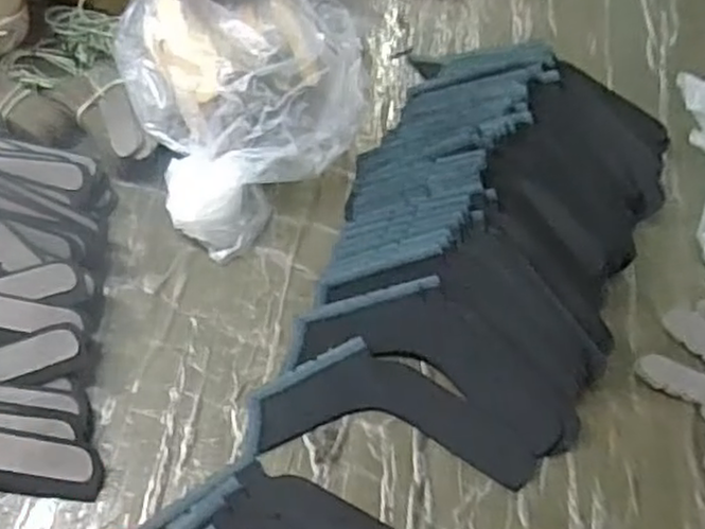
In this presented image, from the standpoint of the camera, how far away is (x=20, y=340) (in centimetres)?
40.3

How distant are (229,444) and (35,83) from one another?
30.5cm

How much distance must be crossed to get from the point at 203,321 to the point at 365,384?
0.337 ft

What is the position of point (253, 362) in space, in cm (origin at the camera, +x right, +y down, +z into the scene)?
(-6.1, 5.7, 44.4)

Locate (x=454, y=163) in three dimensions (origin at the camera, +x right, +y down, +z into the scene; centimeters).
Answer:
(5.8, -6.3, 48.8)

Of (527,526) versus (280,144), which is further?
(280,144)

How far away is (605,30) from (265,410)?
41.7 cm

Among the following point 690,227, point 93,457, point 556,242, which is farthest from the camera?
point 690,227

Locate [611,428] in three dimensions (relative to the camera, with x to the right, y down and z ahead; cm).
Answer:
(13.5, 8.9, 45.4)

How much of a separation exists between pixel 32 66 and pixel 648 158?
436 millimetres

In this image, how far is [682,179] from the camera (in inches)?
21.92

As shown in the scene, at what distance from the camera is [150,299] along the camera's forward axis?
0.455m

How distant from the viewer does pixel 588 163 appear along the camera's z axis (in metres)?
0.513

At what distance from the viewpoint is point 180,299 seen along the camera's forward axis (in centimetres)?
45.9

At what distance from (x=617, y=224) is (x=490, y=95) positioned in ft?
0.369

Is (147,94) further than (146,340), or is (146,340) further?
(147,94)

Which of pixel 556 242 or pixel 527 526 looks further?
pixel 556 242

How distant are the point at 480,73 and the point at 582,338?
0.649 ft

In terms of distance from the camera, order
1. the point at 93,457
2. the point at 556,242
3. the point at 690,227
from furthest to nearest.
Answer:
the point at 690,227 → the point at 556,242 → the point at 93,457

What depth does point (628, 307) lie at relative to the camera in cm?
50.3

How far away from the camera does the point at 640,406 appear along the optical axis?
0.468 metres

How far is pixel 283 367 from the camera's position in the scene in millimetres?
444

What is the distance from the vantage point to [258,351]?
44.9cm
